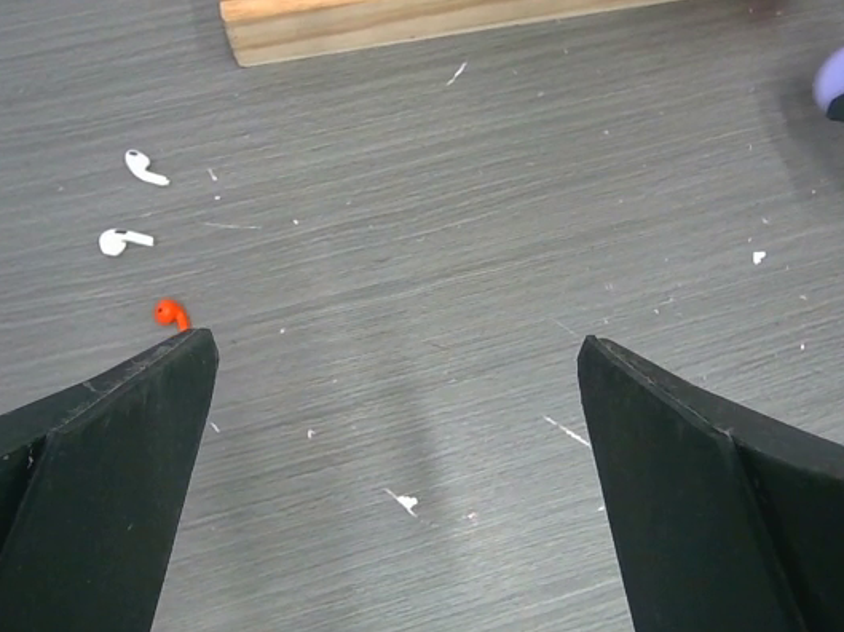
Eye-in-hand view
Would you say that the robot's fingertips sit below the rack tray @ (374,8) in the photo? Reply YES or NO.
YES
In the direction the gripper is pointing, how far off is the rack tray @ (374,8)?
~31.7 cm
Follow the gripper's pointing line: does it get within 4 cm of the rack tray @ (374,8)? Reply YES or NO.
NO
